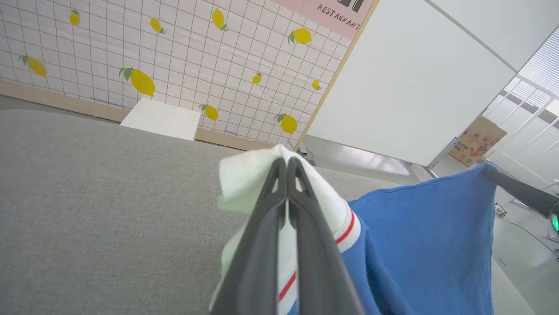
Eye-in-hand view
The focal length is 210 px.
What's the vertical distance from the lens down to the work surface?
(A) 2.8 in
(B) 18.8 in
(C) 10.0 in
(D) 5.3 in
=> (C)
